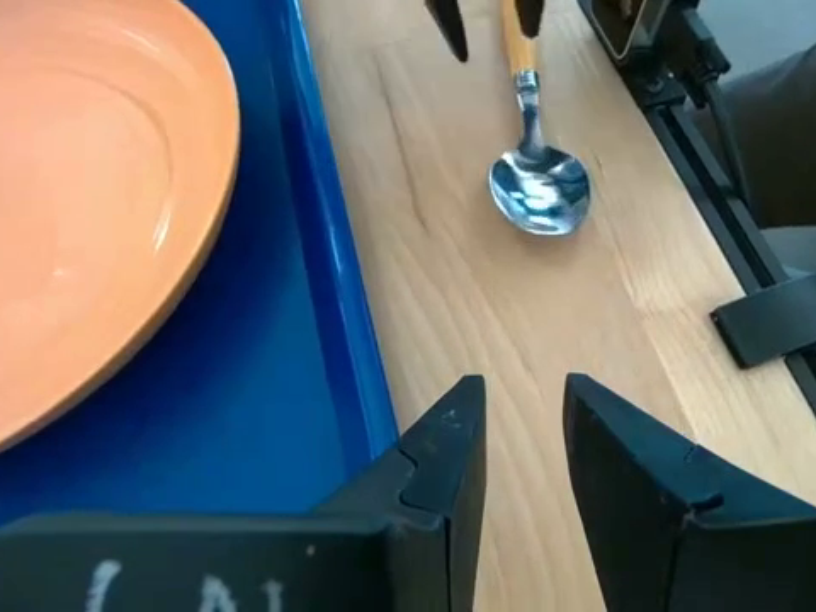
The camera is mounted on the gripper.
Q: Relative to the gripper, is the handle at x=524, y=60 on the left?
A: no
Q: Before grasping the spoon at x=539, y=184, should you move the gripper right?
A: yes
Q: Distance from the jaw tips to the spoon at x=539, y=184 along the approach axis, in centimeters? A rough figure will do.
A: approx. 15 cm
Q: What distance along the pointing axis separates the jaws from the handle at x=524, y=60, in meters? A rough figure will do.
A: approx. 0.21 m
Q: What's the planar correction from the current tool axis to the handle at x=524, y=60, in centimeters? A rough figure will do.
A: right 2 cm, then up 8 cm
